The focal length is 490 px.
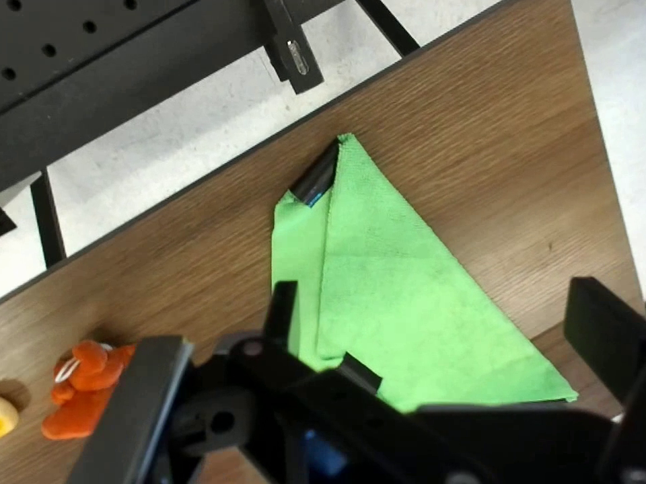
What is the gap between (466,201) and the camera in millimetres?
378

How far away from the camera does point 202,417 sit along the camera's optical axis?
0.11 metres

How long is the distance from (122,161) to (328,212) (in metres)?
0.89

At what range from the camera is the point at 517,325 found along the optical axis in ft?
1.45

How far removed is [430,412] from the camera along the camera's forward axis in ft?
0.31

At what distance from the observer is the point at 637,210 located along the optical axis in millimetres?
1242

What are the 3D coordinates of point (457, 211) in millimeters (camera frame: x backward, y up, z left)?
(-381, 24, -106)

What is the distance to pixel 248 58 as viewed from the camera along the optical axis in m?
1.05

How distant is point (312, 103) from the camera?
1109 millimetres

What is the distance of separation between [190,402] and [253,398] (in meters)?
0.01

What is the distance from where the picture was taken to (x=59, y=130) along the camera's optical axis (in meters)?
0.31

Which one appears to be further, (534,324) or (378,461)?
(534,324)

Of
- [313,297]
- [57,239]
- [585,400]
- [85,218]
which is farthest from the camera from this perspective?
[85,218]

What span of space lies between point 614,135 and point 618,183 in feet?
0.43

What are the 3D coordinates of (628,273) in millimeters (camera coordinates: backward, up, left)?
(-437, -29, -280)

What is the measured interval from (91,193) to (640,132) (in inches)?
51.14
